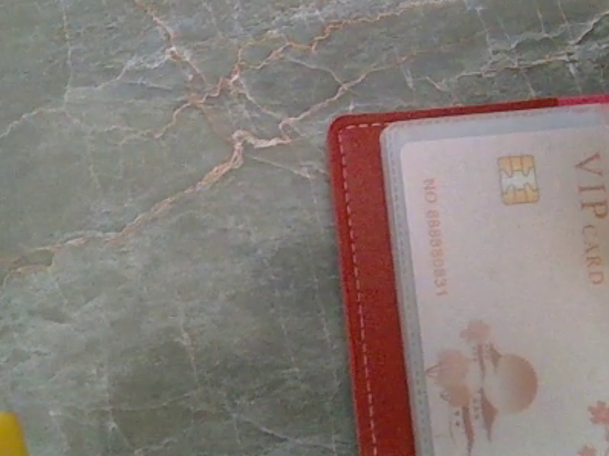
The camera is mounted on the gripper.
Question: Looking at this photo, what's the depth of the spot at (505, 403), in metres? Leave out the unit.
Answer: 0.137

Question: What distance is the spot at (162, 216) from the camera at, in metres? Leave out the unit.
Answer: 0.150

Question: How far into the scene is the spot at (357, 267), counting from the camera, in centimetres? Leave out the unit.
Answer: 14.6

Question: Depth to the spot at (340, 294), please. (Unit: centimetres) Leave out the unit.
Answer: 14.9

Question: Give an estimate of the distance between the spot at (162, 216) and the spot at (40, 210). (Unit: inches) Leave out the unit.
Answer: 1.2

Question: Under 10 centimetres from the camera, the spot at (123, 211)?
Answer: no

